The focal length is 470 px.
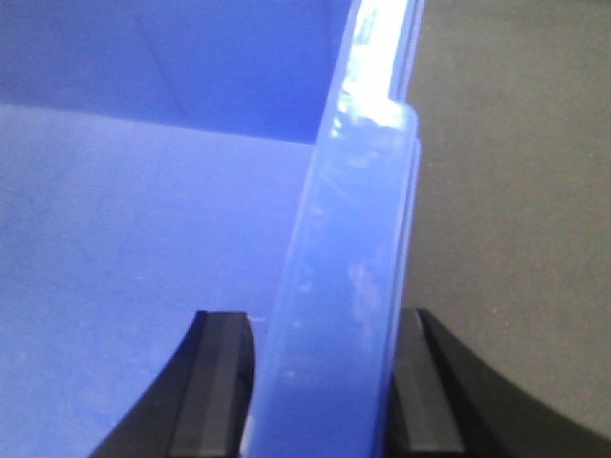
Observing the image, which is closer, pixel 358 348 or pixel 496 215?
pixel 358 348

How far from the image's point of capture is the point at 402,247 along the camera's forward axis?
0.10 metres

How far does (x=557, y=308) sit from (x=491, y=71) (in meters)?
0.36

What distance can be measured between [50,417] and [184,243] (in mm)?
107

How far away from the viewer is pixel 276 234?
0.976 ft

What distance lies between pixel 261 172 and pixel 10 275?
0.16m

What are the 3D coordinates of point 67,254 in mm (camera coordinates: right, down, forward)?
(-139, 24, 276)

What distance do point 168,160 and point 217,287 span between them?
0.287 feet

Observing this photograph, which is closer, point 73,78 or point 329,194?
point 329,194

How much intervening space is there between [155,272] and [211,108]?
4.23 inches

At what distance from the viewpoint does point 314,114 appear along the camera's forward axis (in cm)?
29.2

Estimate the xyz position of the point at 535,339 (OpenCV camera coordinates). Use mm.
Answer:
(214, 119, 452)

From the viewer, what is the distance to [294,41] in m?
0.23

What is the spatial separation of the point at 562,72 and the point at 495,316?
398 millimetres

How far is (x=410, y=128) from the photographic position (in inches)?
4.48

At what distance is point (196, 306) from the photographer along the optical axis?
27.8 centimetres

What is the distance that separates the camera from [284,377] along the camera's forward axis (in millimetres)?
85

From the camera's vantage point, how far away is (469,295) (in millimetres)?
483

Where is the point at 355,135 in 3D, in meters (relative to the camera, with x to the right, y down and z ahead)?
(0.011, -0.018, 0.112)

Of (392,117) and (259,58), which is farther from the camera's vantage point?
(259,58)

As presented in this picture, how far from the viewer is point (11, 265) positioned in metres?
0.29

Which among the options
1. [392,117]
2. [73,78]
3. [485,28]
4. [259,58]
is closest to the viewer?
[392,117]

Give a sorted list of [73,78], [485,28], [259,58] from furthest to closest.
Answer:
[485,28]
[73,78]
[259,58]
